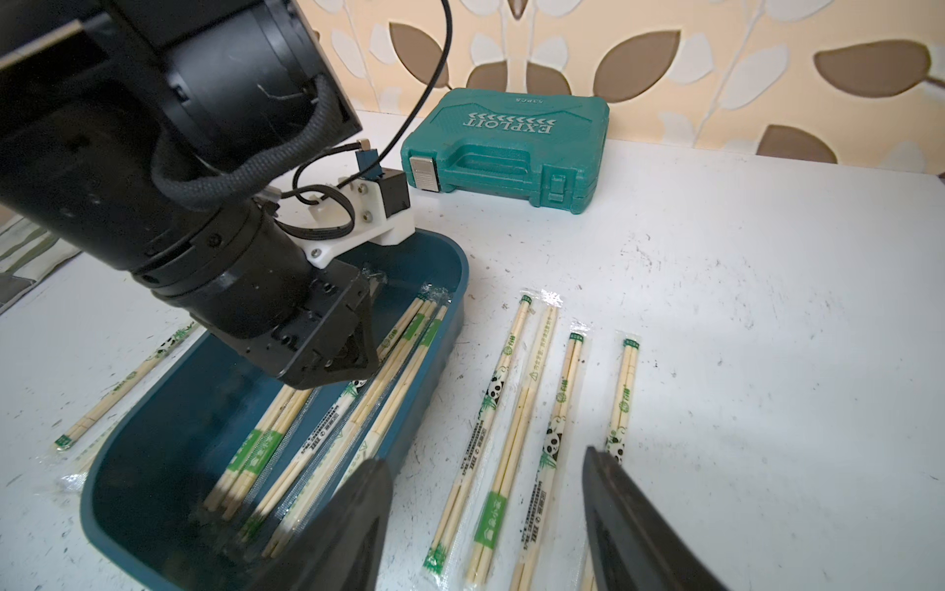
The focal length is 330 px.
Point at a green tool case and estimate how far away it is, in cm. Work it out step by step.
Location: (507, 144)
Endpoints: (417, 128), (601, 157)
Apparent size = √((601 − 417)² + (157 − 128)²) = 186 px
Actual size ≈ 23.9 cm
Distance from the camera = focal length × actual size / apparent size = 330 × 23.9 / 186 = 42.4 cm
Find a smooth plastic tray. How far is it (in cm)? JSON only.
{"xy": [165, 454], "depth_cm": 22.2}
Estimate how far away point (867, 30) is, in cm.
35.5
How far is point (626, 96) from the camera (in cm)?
48.3
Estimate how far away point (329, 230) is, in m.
0.206
